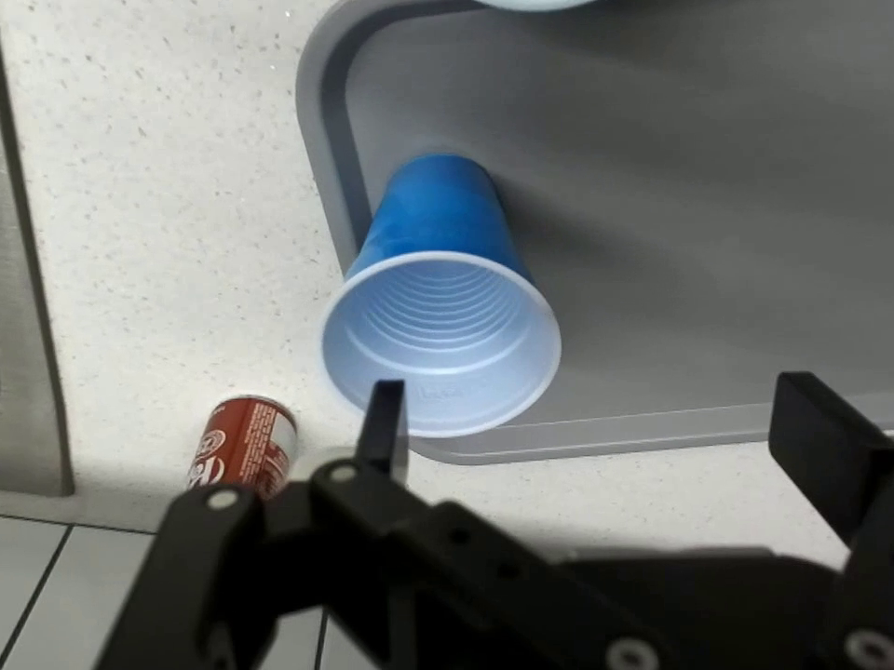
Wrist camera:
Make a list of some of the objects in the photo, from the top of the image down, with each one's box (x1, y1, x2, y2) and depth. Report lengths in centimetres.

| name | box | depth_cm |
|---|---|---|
| blue plastic cup | [321, 154, 561, 437] | 32.5 |
| brown soda can | [187, 396, 298, 500] | 40.8 |

